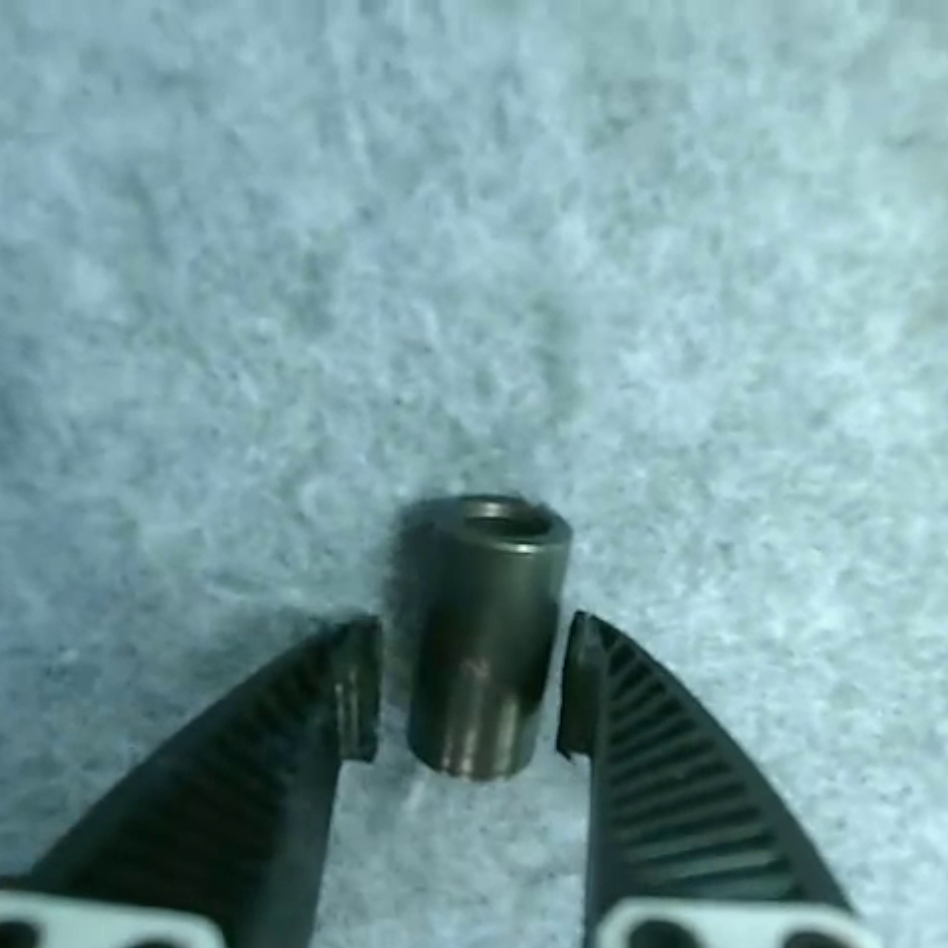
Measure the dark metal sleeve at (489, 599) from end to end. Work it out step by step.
Physical size ≈ 3.7 cm
Edges: (462, 775), (505, 498)
Size in pixels = √((505 - 462)² + (775 - 498)²) = 280 px
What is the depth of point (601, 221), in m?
0.112
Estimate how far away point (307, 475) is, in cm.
12.0
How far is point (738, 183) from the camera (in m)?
0.111
